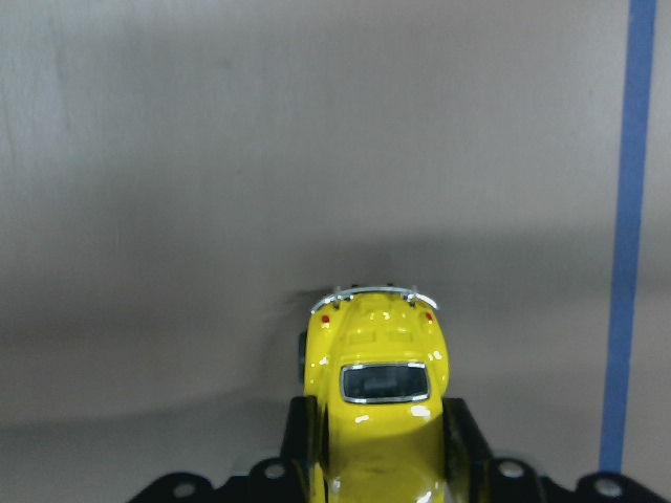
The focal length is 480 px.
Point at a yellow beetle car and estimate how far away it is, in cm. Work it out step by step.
Pixel: (373, 350)
Edge pixels: (305, 394), (442, 394)
Span in pixels = 442 − 305 = 137 px
True span ≈ 4.2 cm
Distance = focal length × true span ÷ span in pixels = 480 × 4.2 ÷ 137 = 14.7 cm
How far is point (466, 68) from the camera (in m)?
0.162
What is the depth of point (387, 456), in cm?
13.6
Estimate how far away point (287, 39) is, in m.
0.155
